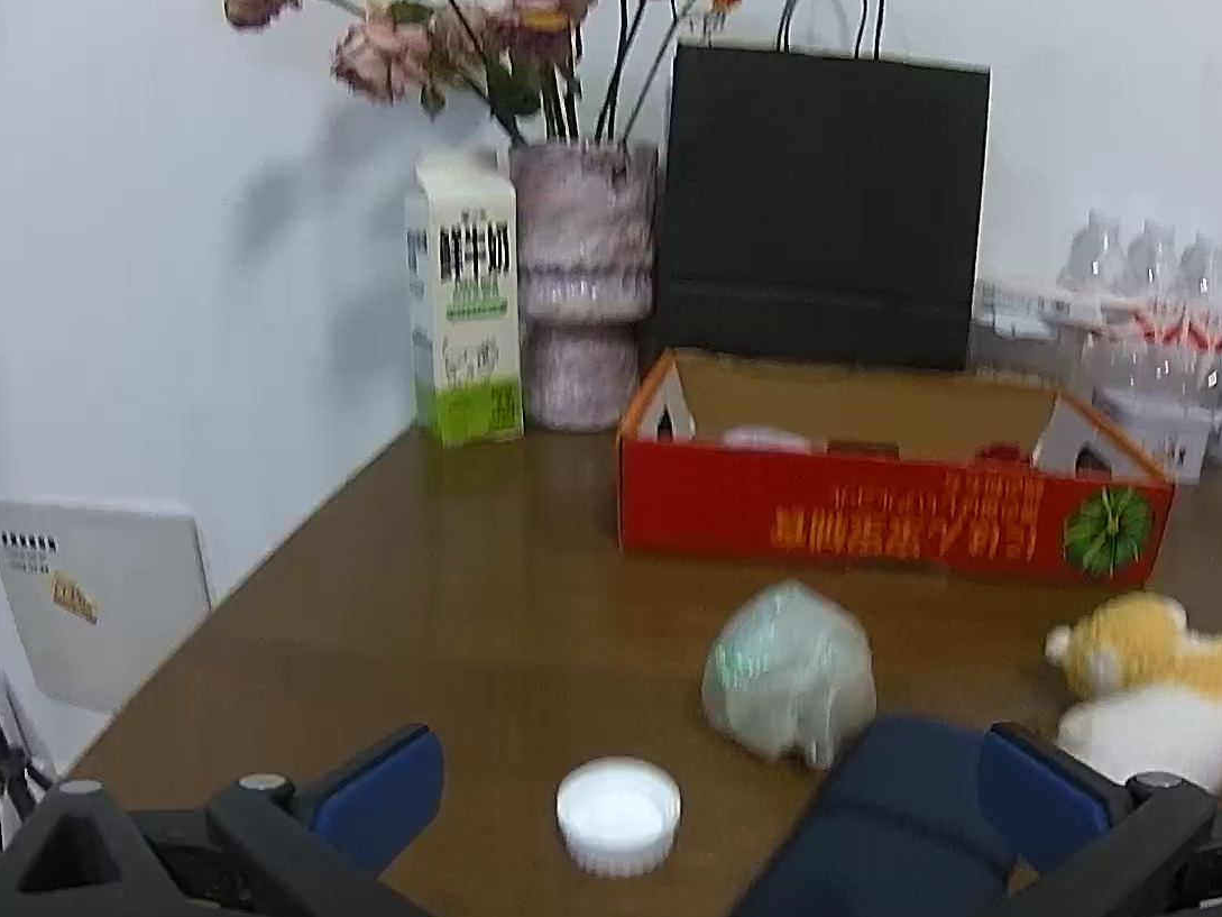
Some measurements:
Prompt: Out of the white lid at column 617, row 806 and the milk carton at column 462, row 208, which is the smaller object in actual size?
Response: the white lid

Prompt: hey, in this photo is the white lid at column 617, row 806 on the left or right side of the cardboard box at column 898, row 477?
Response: left

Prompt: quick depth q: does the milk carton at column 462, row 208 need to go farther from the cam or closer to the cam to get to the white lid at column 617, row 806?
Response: closer

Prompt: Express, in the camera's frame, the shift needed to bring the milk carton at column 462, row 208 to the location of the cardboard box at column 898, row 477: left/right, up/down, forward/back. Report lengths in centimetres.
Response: right 29.4 cm, down 21.6 cm, back 13.4 cm

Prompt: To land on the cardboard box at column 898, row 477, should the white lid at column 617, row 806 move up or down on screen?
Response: up

